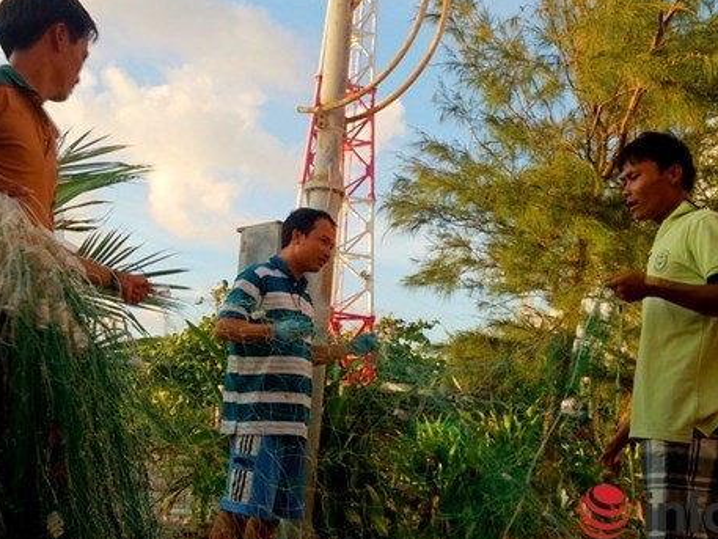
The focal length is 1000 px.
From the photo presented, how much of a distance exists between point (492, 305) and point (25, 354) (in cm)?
651

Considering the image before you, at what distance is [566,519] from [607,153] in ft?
13.2

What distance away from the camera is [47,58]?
1940 mm

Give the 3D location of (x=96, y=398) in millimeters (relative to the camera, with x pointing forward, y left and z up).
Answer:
(1636, 434, -213)

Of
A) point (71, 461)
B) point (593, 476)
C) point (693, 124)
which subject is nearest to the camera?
point (71, 461)

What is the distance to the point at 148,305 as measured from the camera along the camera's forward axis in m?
2.73

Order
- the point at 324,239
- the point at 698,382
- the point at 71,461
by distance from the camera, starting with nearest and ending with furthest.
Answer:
the point at 71,461, the point at 698,382, the point at 324,239

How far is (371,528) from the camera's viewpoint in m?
4.19

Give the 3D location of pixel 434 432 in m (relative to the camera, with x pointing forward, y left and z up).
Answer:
(4.65, -0.35, -0.76)

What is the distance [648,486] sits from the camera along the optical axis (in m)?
2.30

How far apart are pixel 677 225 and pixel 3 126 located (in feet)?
5.06

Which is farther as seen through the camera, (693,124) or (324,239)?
(693,124)

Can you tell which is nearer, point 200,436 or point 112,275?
point 112,275

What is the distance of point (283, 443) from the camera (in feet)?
9.46

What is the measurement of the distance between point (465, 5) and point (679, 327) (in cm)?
645

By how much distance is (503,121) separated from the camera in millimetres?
7952

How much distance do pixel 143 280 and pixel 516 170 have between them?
6.14 metres

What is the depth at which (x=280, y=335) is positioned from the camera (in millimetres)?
2870

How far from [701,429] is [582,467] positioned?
296 centimetres

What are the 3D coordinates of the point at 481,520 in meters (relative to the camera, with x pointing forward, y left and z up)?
(4.02, -0.49, -1.00)

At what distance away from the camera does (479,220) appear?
8025mm

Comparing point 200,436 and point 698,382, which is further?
point 200,436

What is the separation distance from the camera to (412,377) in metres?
3.54
